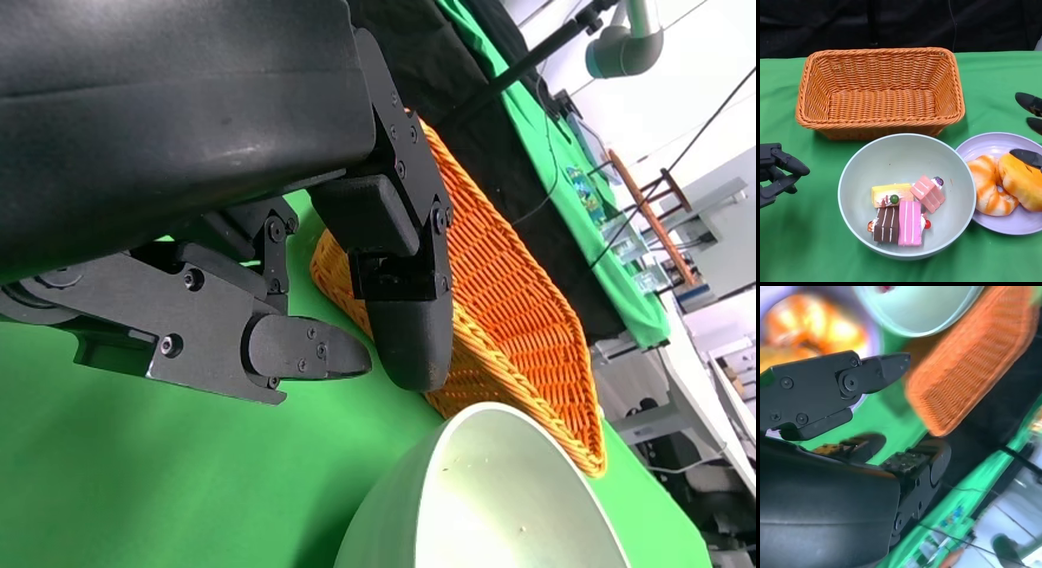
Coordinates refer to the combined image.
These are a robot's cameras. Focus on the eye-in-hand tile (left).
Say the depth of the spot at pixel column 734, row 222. 129.7 centimetres
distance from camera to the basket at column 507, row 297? 46.3 centimetres
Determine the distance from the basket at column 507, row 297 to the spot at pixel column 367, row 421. 22.1 centimetres
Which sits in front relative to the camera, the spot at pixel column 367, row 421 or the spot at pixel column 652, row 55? the spot at pixel column 367, row 421
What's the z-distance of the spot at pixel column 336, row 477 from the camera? 26.3 centimetres
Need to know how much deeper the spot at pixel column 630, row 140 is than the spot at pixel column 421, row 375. 173.2 centimetres
